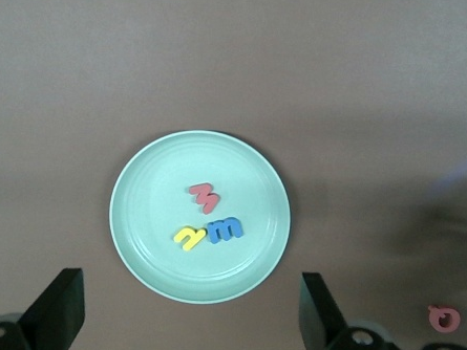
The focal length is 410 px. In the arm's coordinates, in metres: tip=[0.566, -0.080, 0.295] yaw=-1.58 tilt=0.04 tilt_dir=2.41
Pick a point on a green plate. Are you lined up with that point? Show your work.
Green plate: pixel (152, 205)
Spot straight below the gripper: (215, 166)
Offset right in the image ≈ -0.074 m
Offset up in the image ≈ -0.047 m
Image right, in the arm's axes = (cos(yaw), sin(yaw)) = (cos(-1.58), sin(-1.58)) = (-0.009, -1.000)
Image up, in the arm's axes = (-sin(yaw), cos(yaw)) = (1.000, -0.009)
Move = offset right * image right + offset up * image up = -0.074 * (-0.009, -1.000) + (-0.047) * (1.000, -0.009) = (-0.046, 0.074) m
New position = tip + move = (0.566, -0.080) + (-0.046, 0.074) = (0.520, -0.006) m
Length of the move = sqrt((-0.046)^2 + 0.074^2) = 0.087 m
Lined up (within 0.02 m)? 0.087 >= 0.02, so no
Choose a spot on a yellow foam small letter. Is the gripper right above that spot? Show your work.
Yellow foam small letter: pixel (196, 236)
Spot straight below the gripper: (215, 166)
Offset right in the image ≈ -0.023 m
Offset up in the image ≈ -0.081 m
Image right, in the arm's axes = (cos(yaw), sin(yaw)) = (cos(-1.58), sin(-1.58)) = (-0.009, -1.000)
Image up, in the arm's axes = (-sin(yaw), cos(yaw)) = (1.000, -0.009)
Move = offset right * image right + offset up * image up = -0.023 * (-0.009, -1.000) + (-0.081) * (1.000, -0.009) = (-0.081, 0.024) m
New position = tip + move = (0.566, -0.080) + (-0.081, 0.024) = (0.485, -0.056) m
Length of the move = sqrt((-0.081)^2 + 0.024^2) = 0.084 m
Lined up (within 0.02 m)? 0.084 >= 0.02, so no
